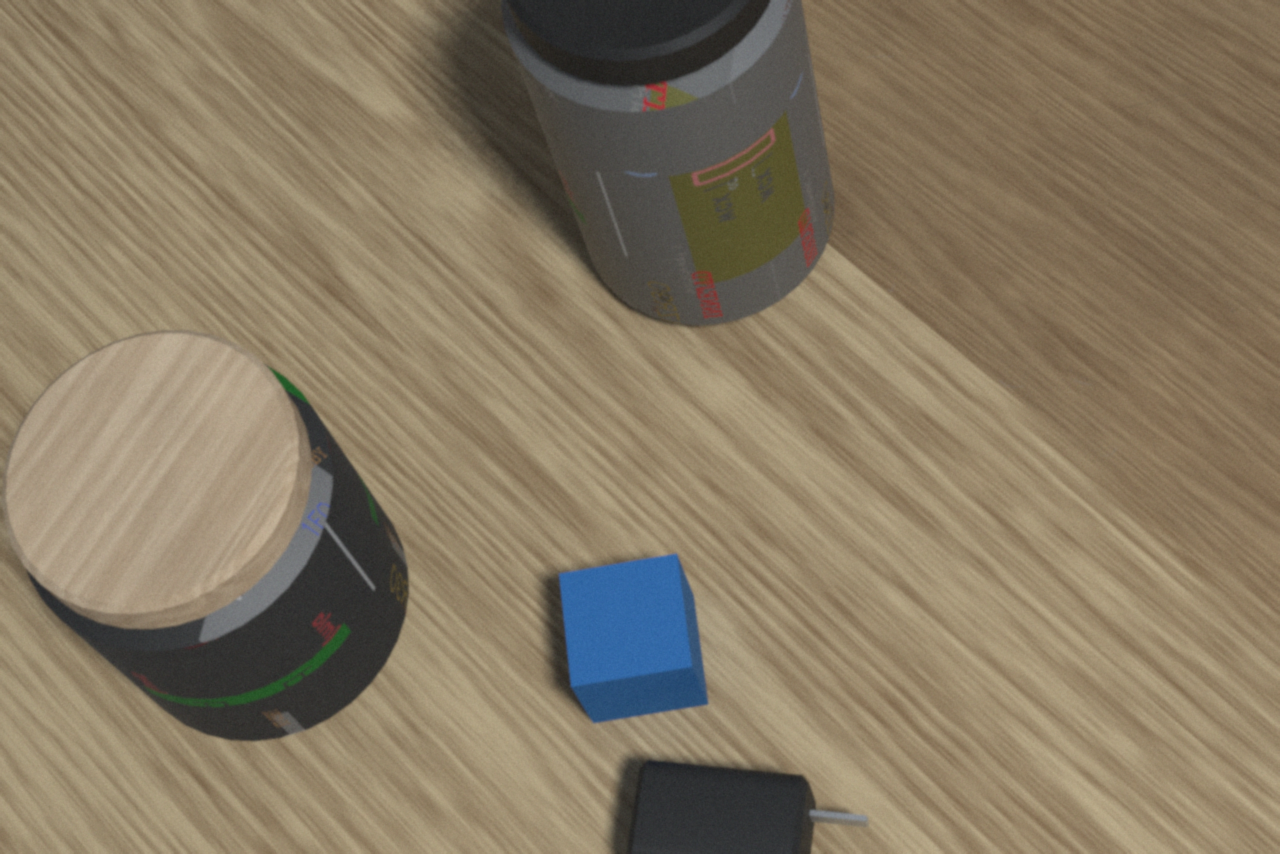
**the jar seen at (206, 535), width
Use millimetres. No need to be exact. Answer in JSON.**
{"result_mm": 81}

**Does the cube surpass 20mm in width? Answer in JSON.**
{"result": true}

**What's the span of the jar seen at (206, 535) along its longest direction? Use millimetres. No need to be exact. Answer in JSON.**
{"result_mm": 123}

